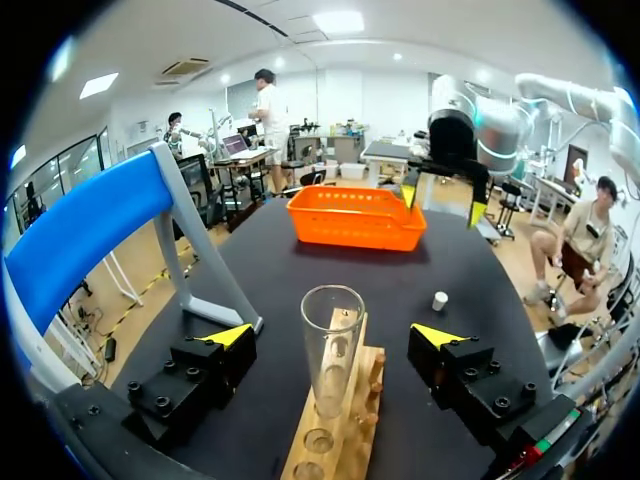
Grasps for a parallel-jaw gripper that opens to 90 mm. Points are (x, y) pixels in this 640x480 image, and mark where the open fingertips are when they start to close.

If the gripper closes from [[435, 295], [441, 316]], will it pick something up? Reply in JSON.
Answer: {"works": true}

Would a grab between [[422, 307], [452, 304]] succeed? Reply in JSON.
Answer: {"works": true}

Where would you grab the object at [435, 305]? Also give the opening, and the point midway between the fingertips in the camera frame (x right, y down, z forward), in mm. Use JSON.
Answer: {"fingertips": [[426, 300], [448, 310]], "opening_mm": 42, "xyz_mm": [176, 91, 308]}

